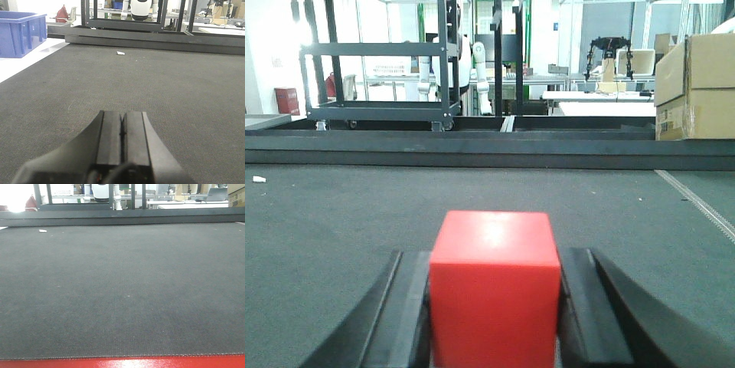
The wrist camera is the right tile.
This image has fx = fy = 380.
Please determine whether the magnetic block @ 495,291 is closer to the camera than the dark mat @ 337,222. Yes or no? yes
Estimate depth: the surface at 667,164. around 95.7cm
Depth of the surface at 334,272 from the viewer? around 54.1cm
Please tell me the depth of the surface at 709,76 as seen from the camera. around 90.2cm
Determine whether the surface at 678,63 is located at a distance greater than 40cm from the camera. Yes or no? yes
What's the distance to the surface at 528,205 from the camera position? around 77.5cm
